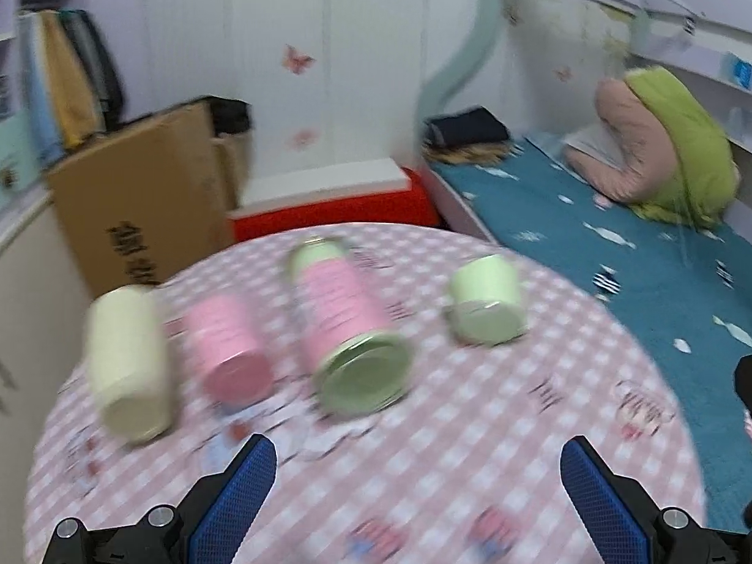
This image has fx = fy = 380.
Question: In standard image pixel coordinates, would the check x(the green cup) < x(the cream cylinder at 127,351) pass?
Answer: no

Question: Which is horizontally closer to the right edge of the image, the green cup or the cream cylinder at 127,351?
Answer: the green cup

